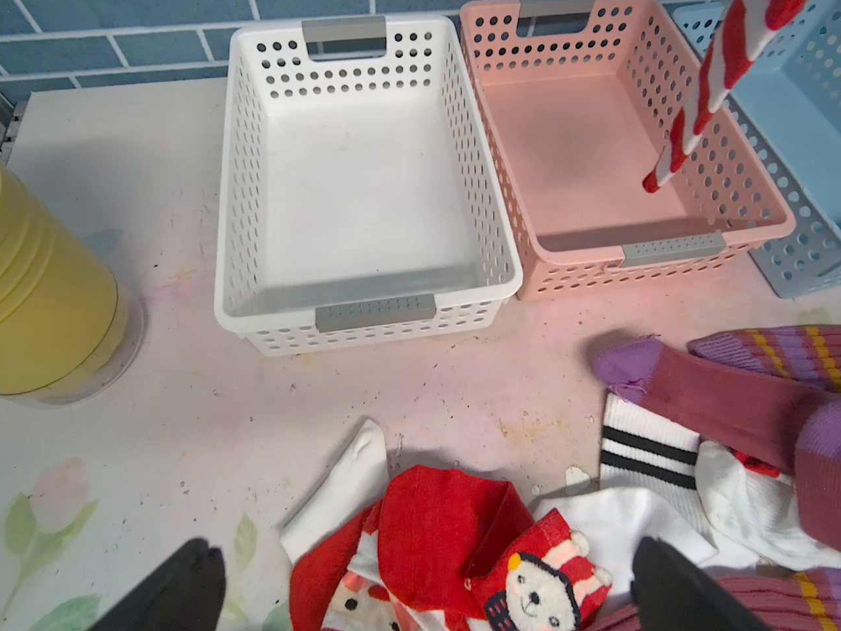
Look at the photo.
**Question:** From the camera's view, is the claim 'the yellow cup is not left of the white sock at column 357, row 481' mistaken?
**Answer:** yes

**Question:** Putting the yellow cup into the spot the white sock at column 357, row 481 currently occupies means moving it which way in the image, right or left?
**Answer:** right

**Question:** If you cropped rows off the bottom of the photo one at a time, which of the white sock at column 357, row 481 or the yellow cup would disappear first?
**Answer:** the white sock

